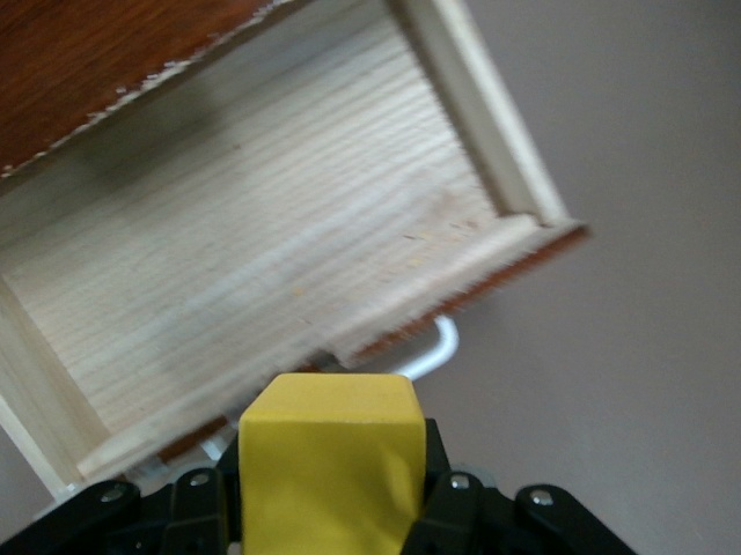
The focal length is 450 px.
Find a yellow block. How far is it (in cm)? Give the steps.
Location: (332, 442)
Edge pixels: (240, 464), (424, 464)
Apparent span = 424 - 240 = 184 px
Actual span: about 4.9 cm
Distance from the camera = focal length * actual span / apparent span = 450 * 4.9 / 184 = 12.0 cm
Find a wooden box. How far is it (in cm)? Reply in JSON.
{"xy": [340, 179], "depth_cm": 27.8}
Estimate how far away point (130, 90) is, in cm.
18.7
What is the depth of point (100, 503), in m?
0.104
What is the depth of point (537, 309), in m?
0.412
